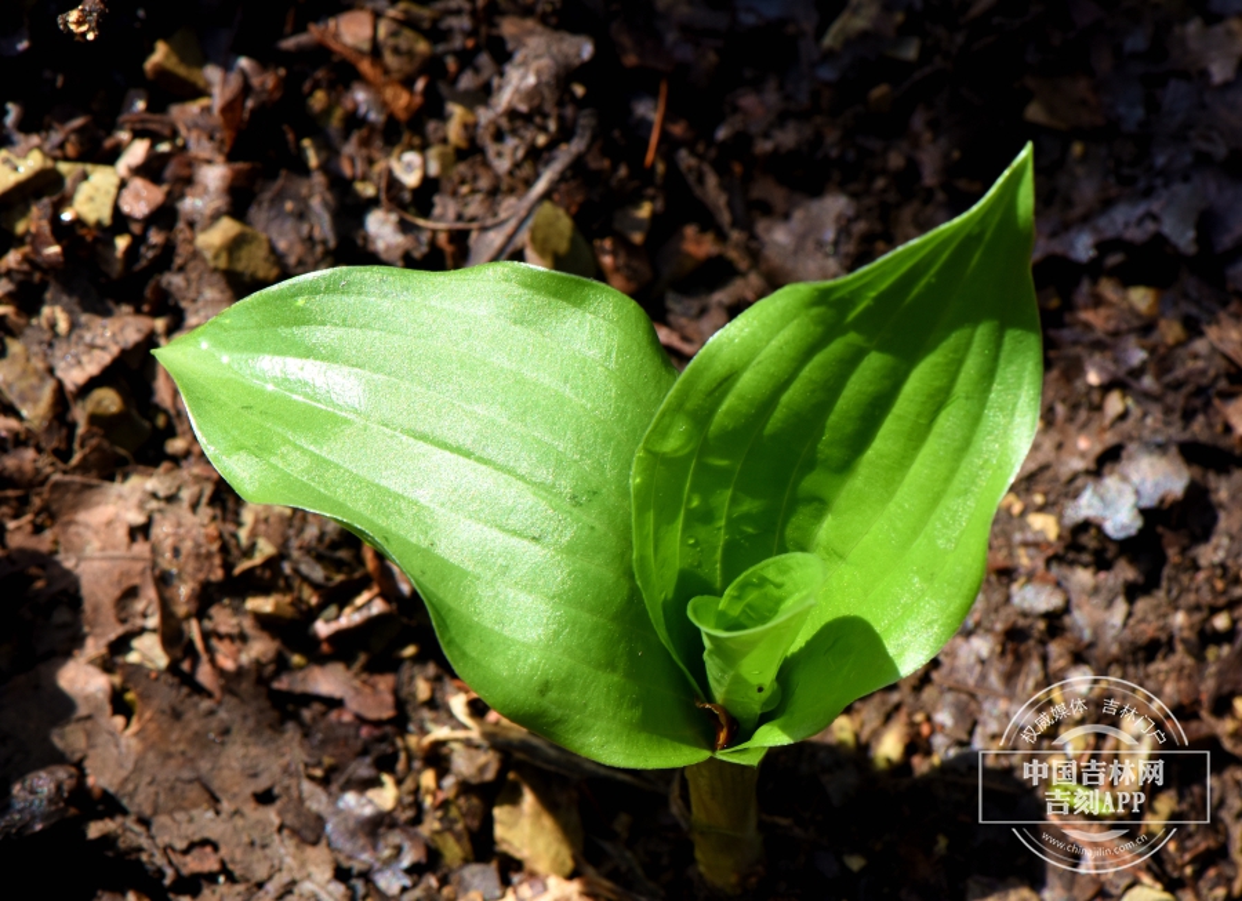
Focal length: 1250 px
* **closest to lens, the plant stem or the small twig at [533, 196]:** plant stem
